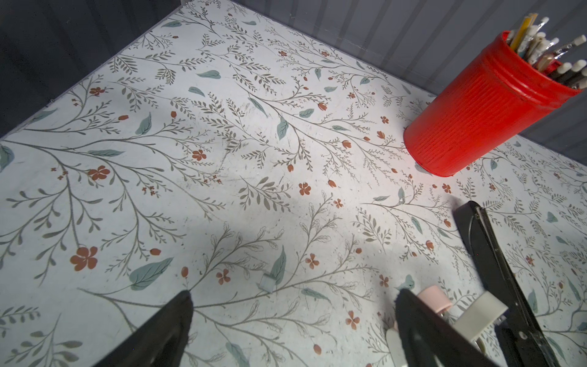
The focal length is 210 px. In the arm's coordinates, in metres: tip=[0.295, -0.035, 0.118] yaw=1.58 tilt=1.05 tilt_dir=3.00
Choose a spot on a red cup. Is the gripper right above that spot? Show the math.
Red cup: at (500, 96)
Going straight down, the gripper lands at: (261, 312)
Offset right in the picture ≈ 0.236 m
Offset up in the picture ≈ 0.191 m
Picture right, in the arm's axes = (cos(yaw), sin(yaw)) = (cos(1.58), sin(1.58)) = (-0.009, 1.000)
Picture up, in the arm's axes = (-sin(yaw), cos(yaw)) = (-1.000, -0.009)
Move = offset right × picture right + offset up × picture up = 0.236 × (-0.009, 1.000) + 0.191 × (-1.000, -0.009) = (-0.193, 0.234) m
Goal = tip + move = (0.295, -0.035) + (-0.193, 0.234) = (0.102, 0.199) m
Distance to move = √((-0.193)² + 0.234²) = 0.303 m
Lined up (within 0.02 m)? 0.303 ≥ 0.02, so no
